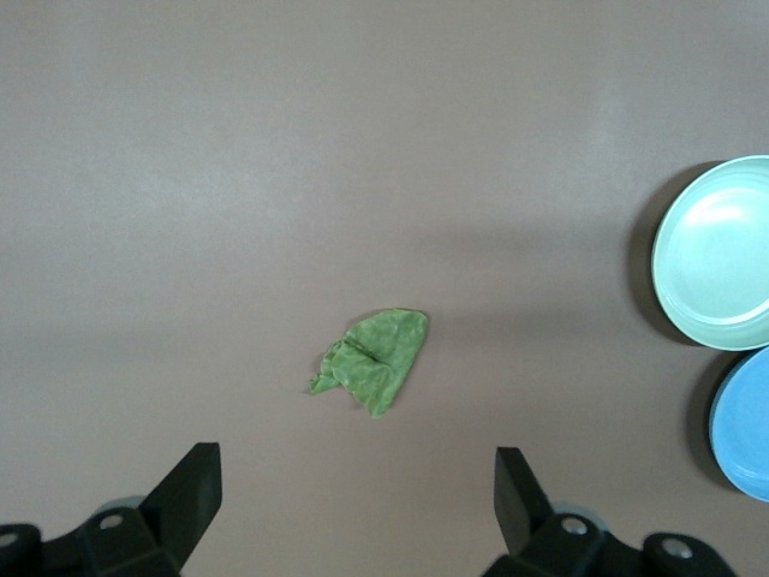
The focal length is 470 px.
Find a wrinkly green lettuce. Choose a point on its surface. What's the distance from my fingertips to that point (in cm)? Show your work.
Where the fingertips would meet: at (359, 469), depth ≈ 16.4 cm
Wrinkly green lettuce: at (371, 361), depth ≈ 48.5 cm
Forward = object depth − fingertip depth = 48.5 − 16.4 = 32.1 cm
Right of the fingertips ≈ -0.7 cm
Down from the fingertips ≈ 0.8 cm
Distance = √(forward² + right² + down²) = √(32.1² + (-0.7)² + 0.8²) = 32.1 cm
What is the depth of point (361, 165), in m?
0.47
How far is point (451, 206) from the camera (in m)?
0.48
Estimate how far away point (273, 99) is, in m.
0.45
